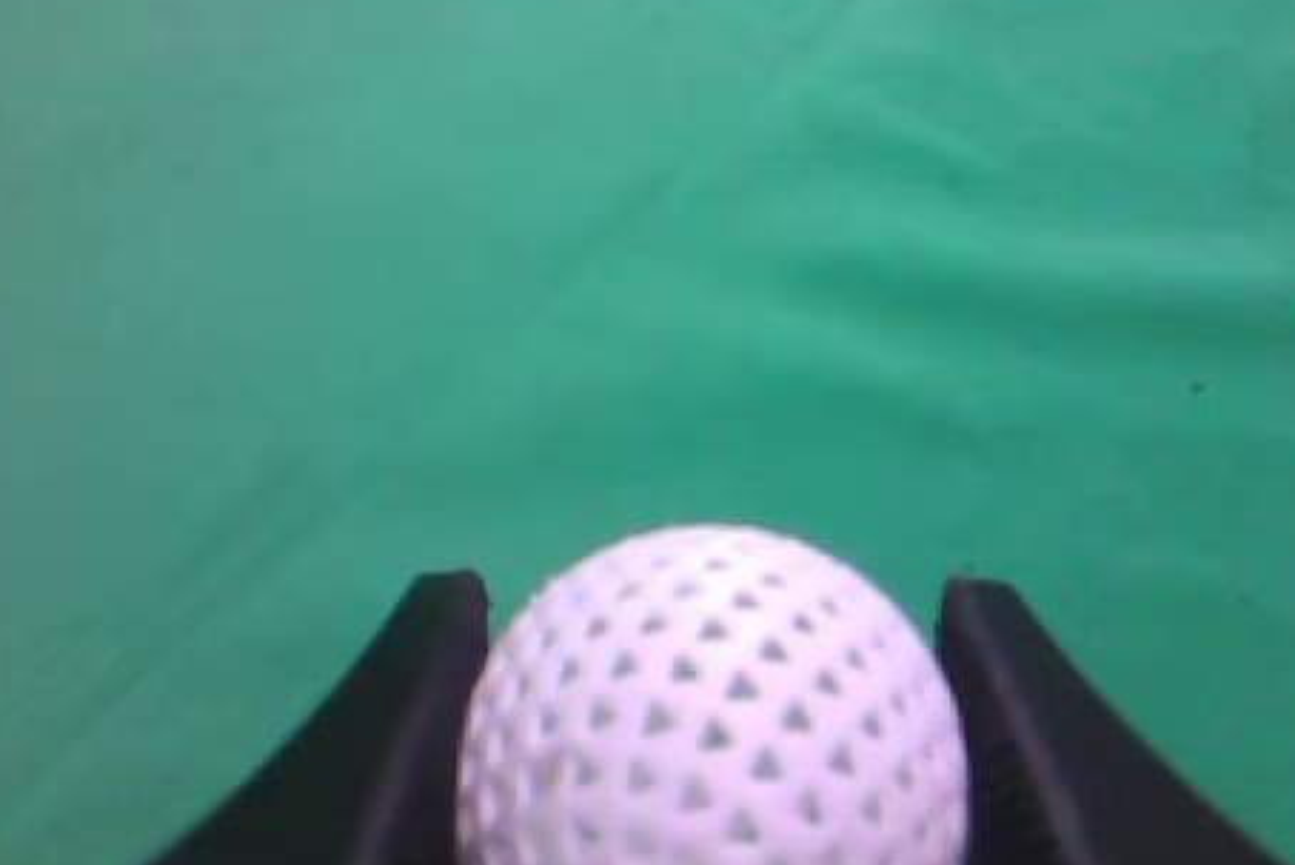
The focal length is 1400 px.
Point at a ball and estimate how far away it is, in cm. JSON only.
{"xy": [711, 817], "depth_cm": 8.6}
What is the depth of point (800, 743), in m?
0.09
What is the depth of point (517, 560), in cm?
26.6
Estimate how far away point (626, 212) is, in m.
0.28
